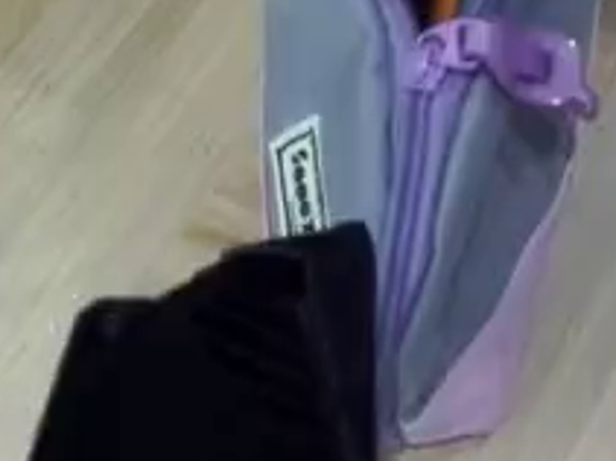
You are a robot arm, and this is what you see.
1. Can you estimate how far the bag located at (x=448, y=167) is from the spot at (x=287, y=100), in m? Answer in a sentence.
My estimate is 0.065 m.
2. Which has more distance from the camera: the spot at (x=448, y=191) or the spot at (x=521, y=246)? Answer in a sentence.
That would be the spot at (x=521, y=246).
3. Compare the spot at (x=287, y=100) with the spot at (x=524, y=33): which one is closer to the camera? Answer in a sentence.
The spot at (x=524, y=33) is nearer.
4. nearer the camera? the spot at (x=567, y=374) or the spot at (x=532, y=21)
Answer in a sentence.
I'd say the spot at (x=532, y=21).
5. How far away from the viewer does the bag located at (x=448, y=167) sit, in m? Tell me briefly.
Somewhere near 0.245 m.
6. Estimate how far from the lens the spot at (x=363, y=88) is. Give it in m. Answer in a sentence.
It's roughly 0.258 m from the lens.
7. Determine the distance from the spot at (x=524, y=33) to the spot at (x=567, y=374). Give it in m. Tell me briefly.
roughly 0.115 m
